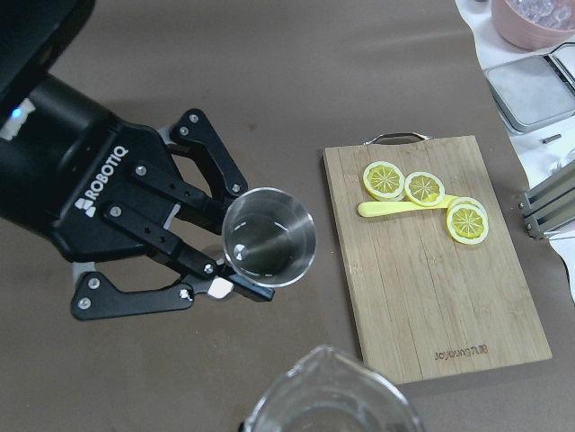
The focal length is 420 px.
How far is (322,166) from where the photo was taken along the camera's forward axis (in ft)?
2.022

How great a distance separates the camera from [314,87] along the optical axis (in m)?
0.669

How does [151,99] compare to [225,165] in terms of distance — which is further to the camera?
[151,99]

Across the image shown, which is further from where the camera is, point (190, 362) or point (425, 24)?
point (425, 24)

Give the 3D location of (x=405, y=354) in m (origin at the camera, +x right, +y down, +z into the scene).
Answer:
(0.144, 0.171, 0.510)

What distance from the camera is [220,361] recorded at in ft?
1.647

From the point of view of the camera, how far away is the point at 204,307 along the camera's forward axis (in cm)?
52.4

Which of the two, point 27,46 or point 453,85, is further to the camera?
point 453,85

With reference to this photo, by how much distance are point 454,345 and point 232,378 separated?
277 millimetres

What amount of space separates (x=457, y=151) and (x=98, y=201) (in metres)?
0.551

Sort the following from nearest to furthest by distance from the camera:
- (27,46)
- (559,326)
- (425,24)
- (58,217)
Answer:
(27,46), (58,217), (559,326), (425,24)

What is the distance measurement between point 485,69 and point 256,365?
2.321ft

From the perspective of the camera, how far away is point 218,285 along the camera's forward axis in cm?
23.4

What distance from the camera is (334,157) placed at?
0.605 meters

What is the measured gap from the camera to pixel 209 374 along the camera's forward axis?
1.624 ft

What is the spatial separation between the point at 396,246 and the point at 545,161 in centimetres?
42.7

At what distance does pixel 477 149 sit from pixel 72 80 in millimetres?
627

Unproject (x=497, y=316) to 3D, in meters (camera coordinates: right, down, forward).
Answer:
(0.270, 0.131, 0.537)

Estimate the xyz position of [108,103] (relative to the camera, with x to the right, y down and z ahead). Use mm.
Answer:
(-271, -168, 625)

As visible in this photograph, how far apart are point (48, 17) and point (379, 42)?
0.642 meters

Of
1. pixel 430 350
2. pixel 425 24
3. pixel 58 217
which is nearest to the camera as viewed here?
pixel 58 217

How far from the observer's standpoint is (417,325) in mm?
524

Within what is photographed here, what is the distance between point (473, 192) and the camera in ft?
1.975
